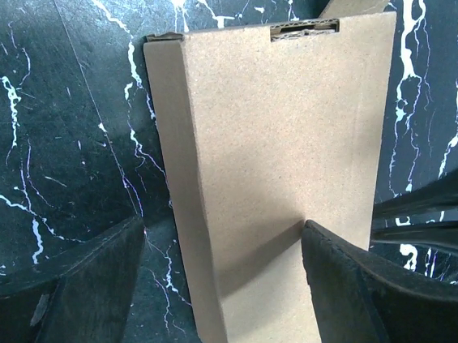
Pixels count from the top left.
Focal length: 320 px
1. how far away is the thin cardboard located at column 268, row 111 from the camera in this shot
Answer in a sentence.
The thin cardboard located at column 268, row 111 sits 11.5 cm from the camera.
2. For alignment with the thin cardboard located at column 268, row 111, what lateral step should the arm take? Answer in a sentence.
Centering the tool tip on the thin cardboard located at column 268, row 111 calls for a sideways translation of 1.8 cm to the right.
